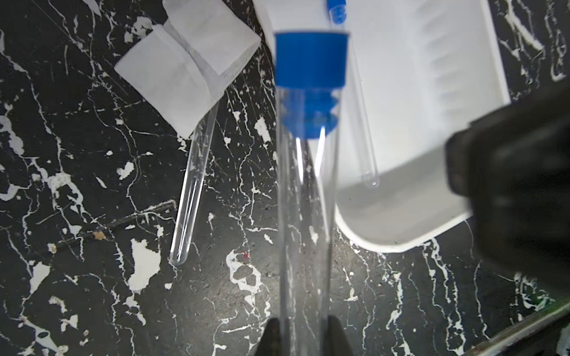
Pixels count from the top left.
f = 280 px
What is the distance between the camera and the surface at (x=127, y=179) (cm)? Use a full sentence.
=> Measured from the camera, the surface at (x=127, y=179) is 23.6 centimeters away.
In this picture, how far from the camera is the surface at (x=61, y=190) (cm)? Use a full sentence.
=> The surface at (x=61, y=190) sits 23.0 centimeters from the camera.
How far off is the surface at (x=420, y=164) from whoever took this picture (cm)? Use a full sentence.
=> From the lens, the surface at (x=420, y=164) is about 27.2 centimeters away.
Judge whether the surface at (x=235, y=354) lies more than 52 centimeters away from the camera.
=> No.
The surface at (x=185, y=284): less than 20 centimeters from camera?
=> No.
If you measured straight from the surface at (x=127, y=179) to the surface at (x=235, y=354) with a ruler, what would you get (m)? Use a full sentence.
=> The segment joining the surface at (x=127, y=179) and the surface at (x=235, y=354) has a length of 0.172 meters.
